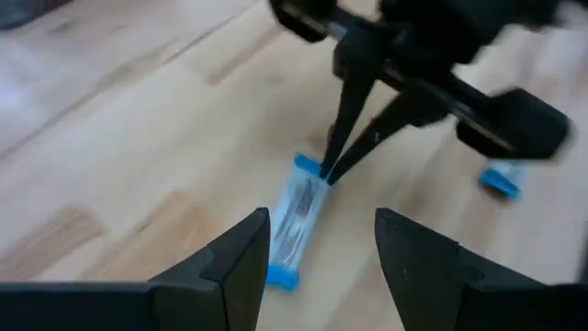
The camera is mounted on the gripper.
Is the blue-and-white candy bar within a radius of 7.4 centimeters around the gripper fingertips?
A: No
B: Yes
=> A
